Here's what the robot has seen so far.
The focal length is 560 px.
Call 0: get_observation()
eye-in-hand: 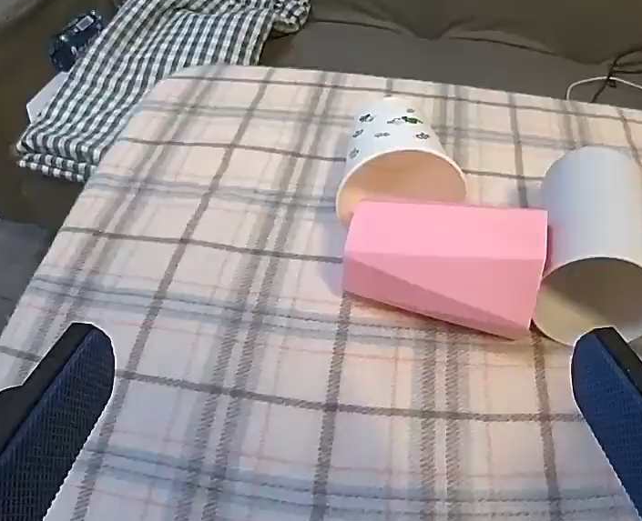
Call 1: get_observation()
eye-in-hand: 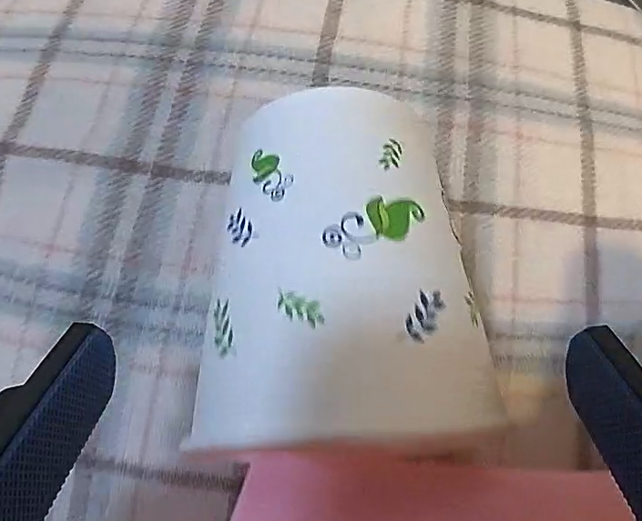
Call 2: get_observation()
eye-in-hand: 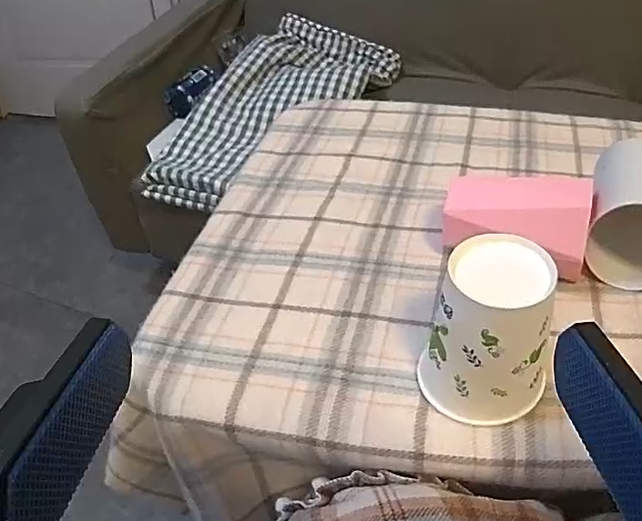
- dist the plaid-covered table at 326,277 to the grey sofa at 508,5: 835 mm
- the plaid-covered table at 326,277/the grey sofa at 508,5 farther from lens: the grey sofa
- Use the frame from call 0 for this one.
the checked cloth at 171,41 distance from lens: 779 mm
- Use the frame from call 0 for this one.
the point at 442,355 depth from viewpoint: 279 mm
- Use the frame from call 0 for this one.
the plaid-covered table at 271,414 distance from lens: 255 mm
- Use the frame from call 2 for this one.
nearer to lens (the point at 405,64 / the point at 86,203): the point at 405,64
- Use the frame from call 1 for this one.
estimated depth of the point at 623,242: 182 mm
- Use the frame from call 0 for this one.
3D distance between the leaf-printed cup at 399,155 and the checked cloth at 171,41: 626 mm
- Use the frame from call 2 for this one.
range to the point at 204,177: 802 mm
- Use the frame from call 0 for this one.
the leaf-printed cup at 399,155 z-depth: 283 mm
